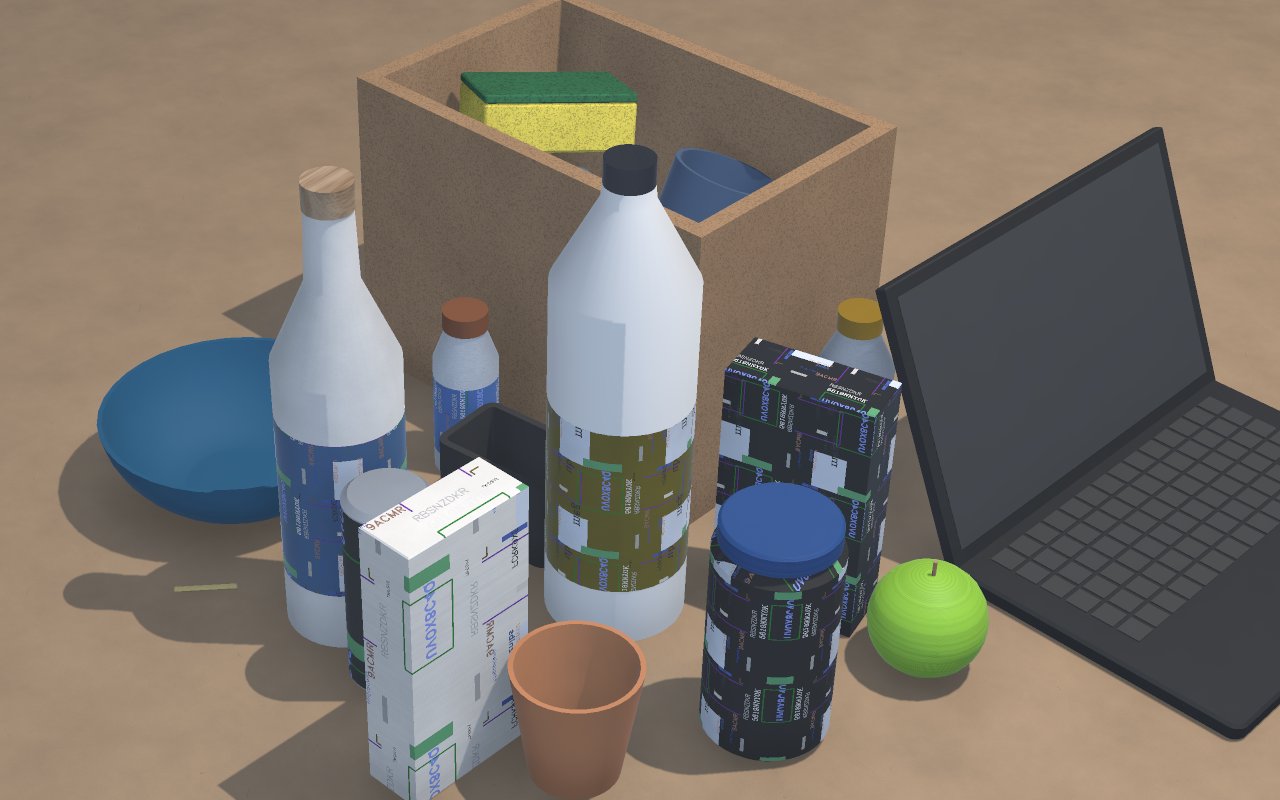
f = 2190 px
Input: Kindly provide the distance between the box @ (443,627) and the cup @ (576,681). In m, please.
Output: 0.12
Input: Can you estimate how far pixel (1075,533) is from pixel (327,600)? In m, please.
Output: 0.48
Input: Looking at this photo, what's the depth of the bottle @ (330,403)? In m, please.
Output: 1.22
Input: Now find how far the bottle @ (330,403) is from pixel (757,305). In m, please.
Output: 0.30
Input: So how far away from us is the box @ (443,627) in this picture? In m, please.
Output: 1.16
